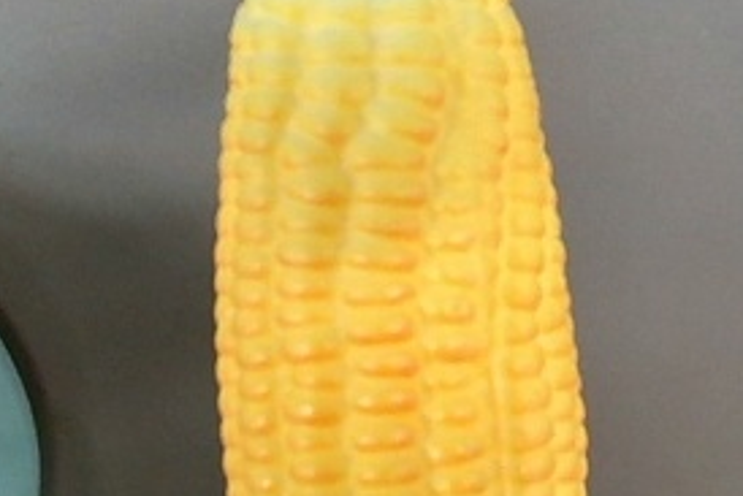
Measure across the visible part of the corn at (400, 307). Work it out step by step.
Actual size ≈ 4.3 cm
Edge pixels: (214, 323), (568, 294)
Size in the image = √((568 - 214)² + (323 - 294)²) = 355 px
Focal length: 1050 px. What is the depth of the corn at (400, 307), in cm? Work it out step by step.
Distance = focal length × actual size / size in the image = 1050 × 4.3 / 355 = 12.7 cm
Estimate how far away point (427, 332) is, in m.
0.118
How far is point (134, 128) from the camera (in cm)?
44.1
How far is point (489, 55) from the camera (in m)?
0.121
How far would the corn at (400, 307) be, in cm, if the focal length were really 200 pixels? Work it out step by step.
Distance = focal length × actual size / size in the image = 200 × 4.3 / 355 = 2.4 cm
